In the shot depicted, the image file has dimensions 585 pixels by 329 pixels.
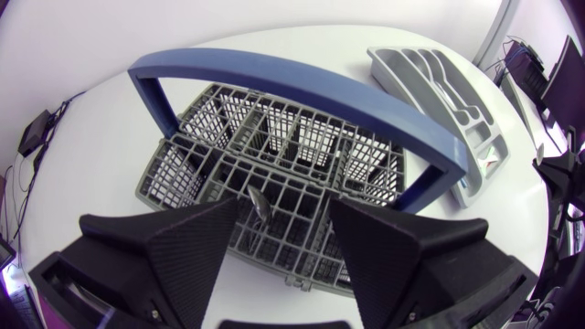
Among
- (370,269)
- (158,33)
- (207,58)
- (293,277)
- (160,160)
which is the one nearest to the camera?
(370,269)

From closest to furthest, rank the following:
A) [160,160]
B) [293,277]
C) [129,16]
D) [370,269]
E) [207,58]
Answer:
[370,269], [207,58], [293,277], [160,160], [129,16]

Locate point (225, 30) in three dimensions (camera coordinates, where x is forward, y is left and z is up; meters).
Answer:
(0.487, 0.161, 0.325)

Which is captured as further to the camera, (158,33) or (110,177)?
(158,33)

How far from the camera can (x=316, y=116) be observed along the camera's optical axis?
0.193 meters

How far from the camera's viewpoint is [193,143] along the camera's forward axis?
0.176 m

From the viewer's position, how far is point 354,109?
72 millimetres

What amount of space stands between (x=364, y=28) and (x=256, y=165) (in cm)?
60.4

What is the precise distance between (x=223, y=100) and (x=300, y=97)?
5.92 inches

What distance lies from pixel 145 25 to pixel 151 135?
322 millimetres

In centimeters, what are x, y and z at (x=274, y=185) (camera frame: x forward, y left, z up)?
(15.7, 0.7, -2.8)

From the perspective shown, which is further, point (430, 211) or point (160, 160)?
point (430, 211)

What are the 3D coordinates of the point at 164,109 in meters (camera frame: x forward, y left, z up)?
(0.158, 0.104, 0.035)

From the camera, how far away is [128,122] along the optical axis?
34.5 centimetres

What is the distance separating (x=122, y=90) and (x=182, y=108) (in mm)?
236

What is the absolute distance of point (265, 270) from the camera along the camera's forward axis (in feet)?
0.411

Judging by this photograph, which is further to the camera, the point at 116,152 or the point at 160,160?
the point at 116,152

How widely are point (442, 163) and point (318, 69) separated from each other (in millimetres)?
68

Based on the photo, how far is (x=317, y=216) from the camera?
0.477 ft

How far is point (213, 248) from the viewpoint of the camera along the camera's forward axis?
7.6cm

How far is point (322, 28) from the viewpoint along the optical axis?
515 mm

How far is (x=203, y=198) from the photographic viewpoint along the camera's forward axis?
0.154m

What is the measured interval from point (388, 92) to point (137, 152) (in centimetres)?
49.7
